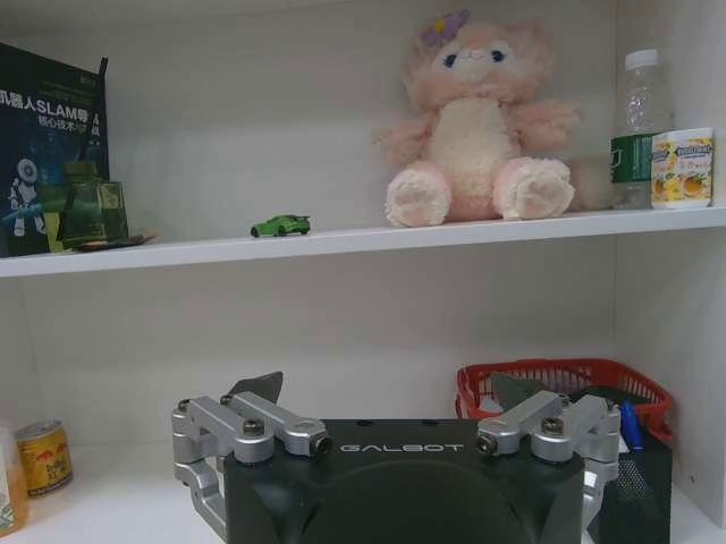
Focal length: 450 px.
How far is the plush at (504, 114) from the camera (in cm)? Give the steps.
Physical span ≈ 20.8 cm
Edge pixels: (403, 121), (578, 110)
Span in pixels = √((578 - 403)² + (121 - 110)²) = 175 px
Distance = focal length · physical span / span in pixels = 450 · 20.8 / 175 = 53.5 cm
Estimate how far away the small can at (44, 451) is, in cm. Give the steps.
Physical span ≈ 9.9 cm
Edge pixels: (38, 423), (53, 490)
Span in pixels = √((53 - 38)² + (490 - 423)²) = 69 px
Distance = focal length · physical span / span in pixels = 450 · 9.9 / 69 = 64.6 cm
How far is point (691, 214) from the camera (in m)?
0.429
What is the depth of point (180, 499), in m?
0.611
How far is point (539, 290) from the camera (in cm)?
68.8
